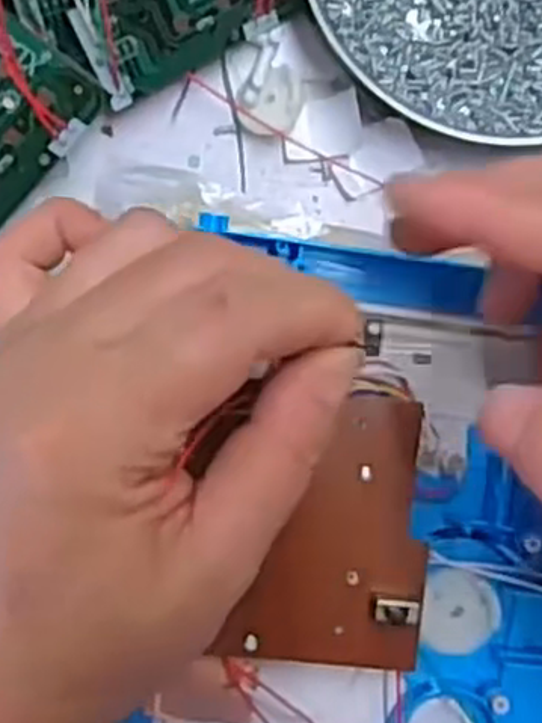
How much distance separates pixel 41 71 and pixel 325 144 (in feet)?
0.31

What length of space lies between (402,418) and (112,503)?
0.327ft

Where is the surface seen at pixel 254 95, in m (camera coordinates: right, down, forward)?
(-0.006, -0.087, 0.317)

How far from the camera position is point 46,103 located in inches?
11.33

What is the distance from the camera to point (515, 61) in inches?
12.61

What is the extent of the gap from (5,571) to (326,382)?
3.06 inches

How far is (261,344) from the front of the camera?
209mm

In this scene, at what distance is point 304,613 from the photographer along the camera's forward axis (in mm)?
279

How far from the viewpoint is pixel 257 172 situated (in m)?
0.33

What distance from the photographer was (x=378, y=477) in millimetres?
279

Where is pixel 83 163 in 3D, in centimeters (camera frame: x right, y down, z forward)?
(-6.1, -6.4, 31.9)

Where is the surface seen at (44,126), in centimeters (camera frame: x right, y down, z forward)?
(-6.7, -7.0, 29.0)

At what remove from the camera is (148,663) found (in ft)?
0.73

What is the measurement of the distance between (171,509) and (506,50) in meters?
0.20

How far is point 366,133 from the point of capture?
32.3cm

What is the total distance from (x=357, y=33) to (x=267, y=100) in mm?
37

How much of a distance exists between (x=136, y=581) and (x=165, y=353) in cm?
4.7

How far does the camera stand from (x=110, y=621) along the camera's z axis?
21.1 cm
